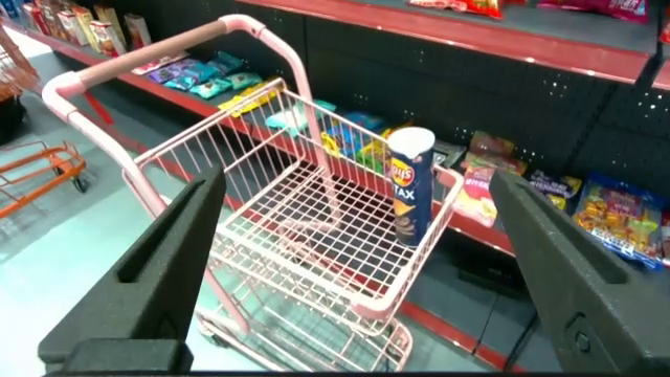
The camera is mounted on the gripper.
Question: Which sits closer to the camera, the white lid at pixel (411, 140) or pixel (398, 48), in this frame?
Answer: The white lid at pixel (411, 140)

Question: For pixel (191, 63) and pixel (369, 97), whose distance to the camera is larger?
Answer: Pixel (191, 63)

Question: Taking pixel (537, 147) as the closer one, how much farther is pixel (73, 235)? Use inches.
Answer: ~21.7 in

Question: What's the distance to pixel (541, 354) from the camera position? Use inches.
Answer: ~38.1 in

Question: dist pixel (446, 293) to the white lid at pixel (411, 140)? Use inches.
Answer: ~29.3 in

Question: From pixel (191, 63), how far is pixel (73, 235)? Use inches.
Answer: ~35.2 in

